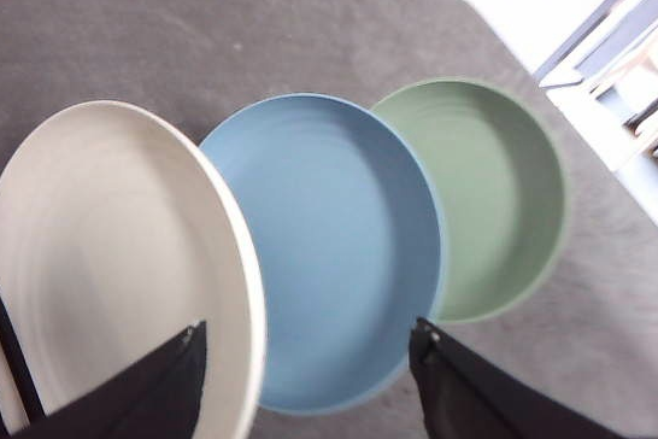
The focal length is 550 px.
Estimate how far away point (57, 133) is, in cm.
29.0
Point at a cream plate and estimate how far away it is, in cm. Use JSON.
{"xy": [110, 287], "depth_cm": 29.7}
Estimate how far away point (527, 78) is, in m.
0.940
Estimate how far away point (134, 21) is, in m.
0.569
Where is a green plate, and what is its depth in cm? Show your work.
Pixel: (482, 195)
Edge pixels: (450, 80), (513, 301)
Span in the image = √((513 - 450)² + (301 - 80)²) = 230 px
True span ≈ 18.5 cm
Depth = focal length · true span / span in the image = 550 · 18.5 / 230 = 44.2 cm
